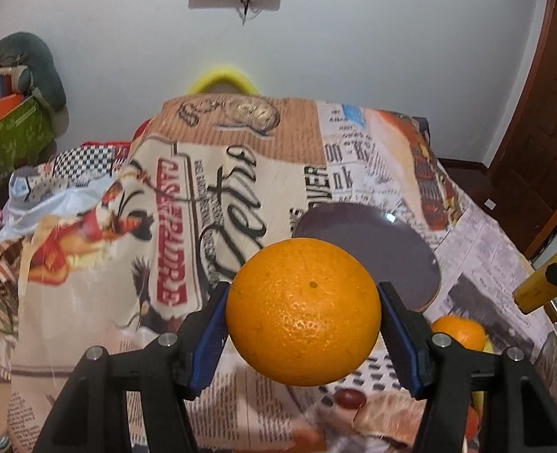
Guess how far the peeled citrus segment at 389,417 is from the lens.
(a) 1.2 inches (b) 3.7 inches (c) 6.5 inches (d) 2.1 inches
c
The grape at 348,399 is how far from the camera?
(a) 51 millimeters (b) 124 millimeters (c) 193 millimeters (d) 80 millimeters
c
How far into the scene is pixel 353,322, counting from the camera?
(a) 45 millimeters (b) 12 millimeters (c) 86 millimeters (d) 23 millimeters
c
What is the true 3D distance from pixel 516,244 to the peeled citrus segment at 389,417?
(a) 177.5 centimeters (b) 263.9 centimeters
a
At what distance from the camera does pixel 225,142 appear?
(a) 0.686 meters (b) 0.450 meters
b
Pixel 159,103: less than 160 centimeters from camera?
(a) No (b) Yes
b
